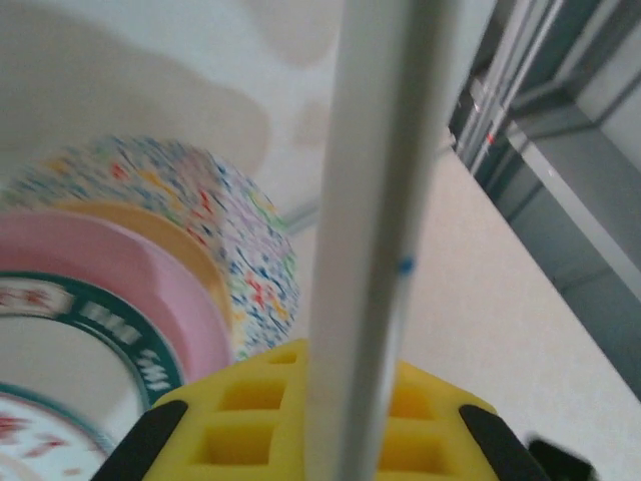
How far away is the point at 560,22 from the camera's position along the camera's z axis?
2224mm

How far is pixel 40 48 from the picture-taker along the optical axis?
0.298m

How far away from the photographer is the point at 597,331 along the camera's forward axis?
3.378 metres

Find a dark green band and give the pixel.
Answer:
(124, 346)

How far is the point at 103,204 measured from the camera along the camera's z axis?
296mm

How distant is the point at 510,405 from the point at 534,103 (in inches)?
115.57

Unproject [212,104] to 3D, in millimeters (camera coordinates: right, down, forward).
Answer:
(-117, -148, 432)

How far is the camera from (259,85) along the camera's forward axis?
43.8 centimetres

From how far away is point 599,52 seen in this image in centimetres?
251.9

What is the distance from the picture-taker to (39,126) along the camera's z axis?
35.6 centimetres

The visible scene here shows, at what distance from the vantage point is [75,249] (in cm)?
21.2

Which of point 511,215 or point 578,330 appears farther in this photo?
point 511,215

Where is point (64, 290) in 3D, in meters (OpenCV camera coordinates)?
(-0.139, 0.028, 0.211)

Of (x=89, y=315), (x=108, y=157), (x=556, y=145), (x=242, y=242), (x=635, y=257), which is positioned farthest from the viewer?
(x=556, y=145)

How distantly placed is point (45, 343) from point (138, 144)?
6.28 inches

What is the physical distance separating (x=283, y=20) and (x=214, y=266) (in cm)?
24.5

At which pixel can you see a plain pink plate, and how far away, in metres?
[100,271], 0.220 metres

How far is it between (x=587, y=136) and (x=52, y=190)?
3408mm

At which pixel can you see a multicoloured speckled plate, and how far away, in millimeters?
(211, 199), 331 millimeters

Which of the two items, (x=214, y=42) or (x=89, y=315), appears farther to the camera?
(x=214, y=42)
